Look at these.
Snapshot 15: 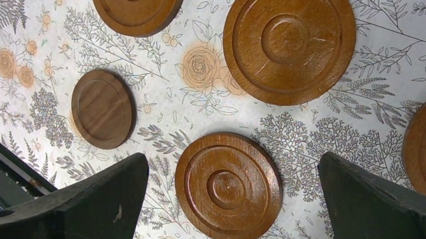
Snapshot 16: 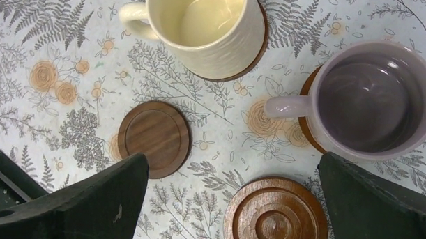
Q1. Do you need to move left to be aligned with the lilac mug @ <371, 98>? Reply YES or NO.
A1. NO.

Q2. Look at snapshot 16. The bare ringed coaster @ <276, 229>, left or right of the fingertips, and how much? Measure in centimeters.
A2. Something like 4.5cm to the right.

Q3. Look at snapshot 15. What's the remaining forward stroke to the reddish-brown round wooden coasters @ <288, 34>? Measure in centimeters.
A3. Estimated 13.3cm.

